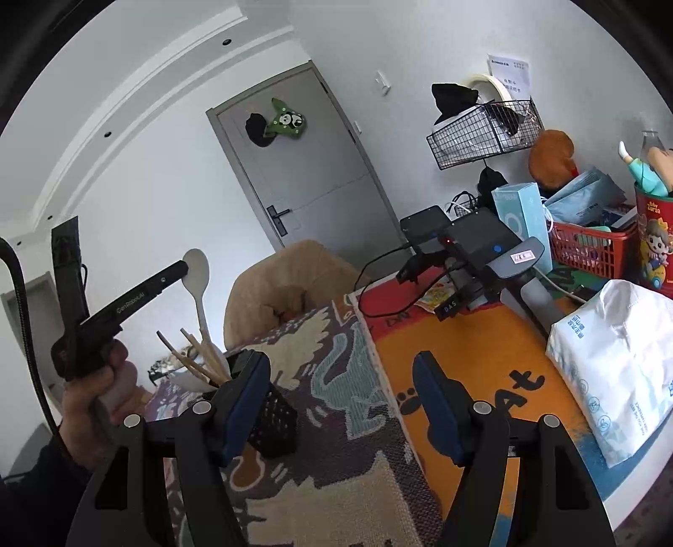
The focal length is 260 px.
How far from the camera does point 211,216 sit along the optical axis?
1678 millimetres

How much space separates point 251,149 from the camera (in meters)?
1.559

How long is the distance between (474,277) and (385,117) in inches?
42.77

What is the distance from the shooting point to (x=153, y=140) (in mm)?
1406

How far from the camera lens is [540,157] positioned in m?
0.302

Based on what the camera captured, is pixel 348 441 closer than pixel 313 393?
Yes

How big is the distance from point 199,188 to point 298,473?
1937mm

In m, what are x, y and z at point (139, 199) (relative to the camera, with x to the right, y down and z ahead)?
(-1.633, -0.735, 1.539)

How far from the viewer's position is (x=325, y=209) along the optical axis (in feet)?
5.758

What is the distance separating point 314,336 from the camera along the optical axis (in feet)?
1.736

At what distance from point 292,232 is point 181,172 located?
3.337 feet

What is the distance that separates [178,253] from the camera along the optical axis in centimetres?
172.7

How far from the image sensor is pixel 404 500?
15.5 centimetres

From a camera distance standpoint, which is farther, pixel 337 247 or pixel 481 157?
pixel 337 247

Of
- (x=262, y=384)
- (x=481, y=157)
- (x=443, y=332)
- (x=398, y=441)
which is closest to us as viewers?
(x=262, y=384)

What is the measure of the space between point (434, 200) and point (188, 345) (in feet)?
7.115

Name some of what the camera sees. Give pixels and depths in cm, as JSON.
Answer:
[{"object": "white spoon", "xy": [198, 269], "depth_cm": 25.6}, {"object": "black utensil holder", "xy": [269, 415], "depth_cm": 26.7}]

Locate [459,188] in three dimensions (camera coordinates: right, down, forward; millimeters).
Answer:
(414, -354, 788)
